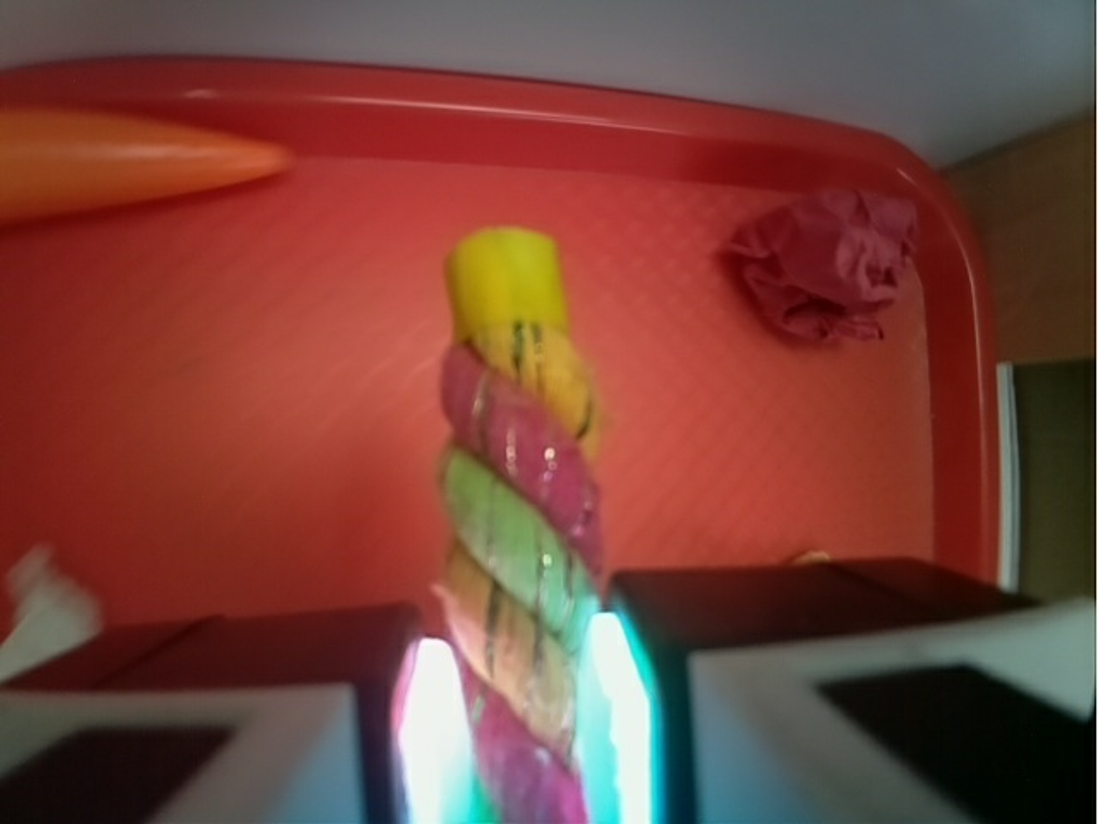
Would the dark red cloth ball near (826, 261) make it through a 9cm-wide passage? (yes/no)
Yes.
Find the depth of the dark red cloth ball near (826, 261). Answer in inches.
Roughly 6in.
